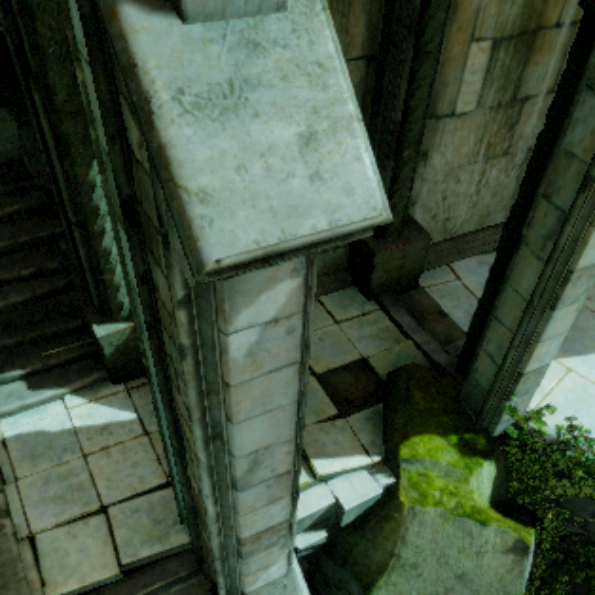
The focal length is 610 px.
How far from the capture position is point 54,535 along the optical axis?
21.3 feet

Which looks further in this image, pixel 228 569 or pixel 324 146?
pixel 228 569

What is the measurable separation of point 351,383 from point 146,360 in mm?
4139

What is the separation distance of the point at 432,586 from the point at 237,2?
6.95 meters

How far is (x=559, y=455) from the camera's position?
734 centimetres

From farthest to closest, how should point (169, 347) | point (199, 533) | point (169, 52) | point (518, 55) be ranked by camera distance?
1. point (518, 55)
2. point (199, 533)
3. point (169, 347)
4. point (169, 52)

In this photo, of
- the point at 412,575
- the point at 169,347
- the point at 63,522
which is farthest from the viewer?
the point at 412,575

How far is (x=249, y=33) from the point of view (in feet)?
8.87

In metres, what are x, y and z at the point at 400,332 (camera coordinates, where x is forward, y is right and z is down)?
(9.21, 1.58, 0.60)

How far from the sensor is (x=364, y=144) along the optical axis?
2.80m

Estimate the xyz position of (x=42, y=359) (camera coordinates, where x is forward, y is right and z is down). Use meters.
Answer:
(8.11, -3.36, 0.88)

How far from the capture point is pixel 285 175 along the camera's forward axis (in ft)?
8.68

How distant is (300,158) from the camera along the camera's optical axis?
2.68 m

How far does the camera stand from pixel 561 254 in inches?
235

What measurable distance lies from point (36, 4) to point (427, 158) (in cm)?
558

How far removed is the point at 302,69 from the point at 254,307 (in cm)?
119

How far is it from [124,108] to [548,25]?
25.3 ft

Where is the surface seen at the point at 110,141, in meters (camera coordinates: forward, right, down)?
(3.26, -0.93, -0.74)

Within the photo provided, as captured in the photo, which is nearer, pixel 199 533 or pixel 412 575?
pixel 199 533

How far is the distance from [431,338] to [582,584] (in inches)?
179

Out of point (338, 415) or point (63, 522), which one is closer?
point (63, 522)

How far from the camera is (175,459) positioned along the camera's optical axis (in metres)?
5.14

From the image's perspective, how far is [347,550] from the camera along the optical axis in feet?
25.1
